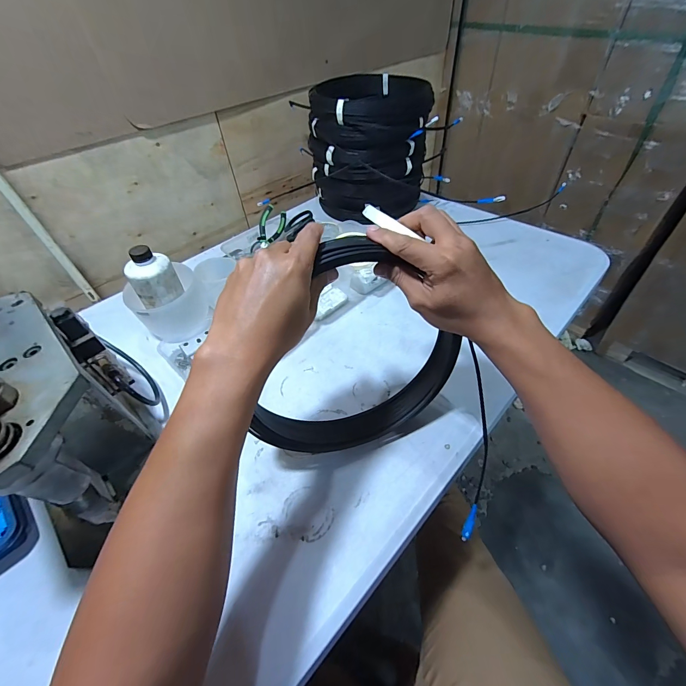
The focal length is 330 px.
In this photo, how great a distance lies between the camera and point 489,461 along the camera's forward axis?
1.115 meters

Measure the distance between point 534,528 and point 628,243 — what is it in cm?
98.9

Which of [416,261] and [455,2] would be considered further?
[455,2]

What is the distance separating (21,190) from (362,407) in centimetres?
76.3

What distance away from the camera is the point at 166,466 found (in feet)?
0.719

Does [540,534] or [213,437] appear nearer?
[213,437]

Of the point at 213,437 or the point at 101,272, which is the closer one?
the point at 213,437

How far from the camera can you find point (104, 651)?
6.93 inches

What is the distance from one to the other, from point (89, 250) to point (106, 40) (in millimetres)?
402

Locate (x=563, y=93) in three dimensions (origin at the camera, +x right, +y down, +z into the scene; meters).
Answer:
(0.692, -0.784, 1.022)

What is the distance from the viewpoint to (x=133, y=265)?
0.530 m

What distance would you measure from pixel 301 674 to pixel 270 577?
84 mm

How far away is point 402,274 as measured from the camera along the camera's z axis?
322 millimetres

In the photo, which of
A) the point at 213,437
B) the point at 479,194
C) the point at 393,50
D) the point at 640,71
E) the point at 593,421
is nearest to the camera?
the point at 213,437

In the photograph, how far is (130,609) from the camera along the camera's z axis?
0.184 m

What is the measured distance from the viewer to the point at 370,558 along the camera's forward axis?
360 mm

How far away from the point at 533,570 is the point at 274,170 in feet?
4.498

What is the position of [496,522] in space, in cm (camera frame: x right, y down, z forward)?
(47.5, 55.4, 100.5)

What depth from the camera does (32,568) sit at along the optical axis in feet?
1.246

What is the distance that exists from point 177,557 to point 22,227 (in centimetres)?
76.6

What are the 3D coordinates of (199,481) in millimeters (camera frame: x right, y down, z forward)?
(-97, 94, 221)

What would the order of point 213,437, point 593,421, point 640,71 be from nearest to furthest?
1. point 213,437
2. point 593,421
3. point 640,71

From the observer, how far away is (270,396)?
0.519 m
